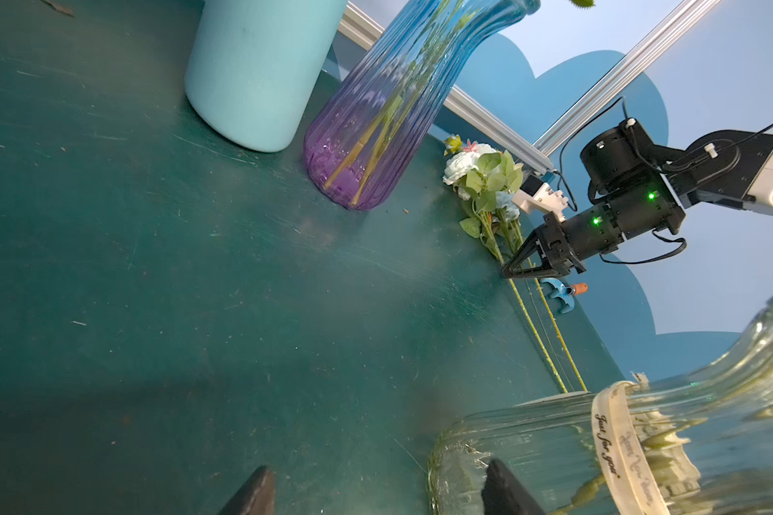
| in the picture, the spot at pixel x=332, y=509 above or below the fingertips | below |
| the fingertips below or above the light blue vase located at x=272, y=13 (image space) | below |
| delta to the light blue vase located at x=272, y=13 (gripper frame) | left: 7.3 cm, up: 13.9 cm, forward: 20.7 cm |
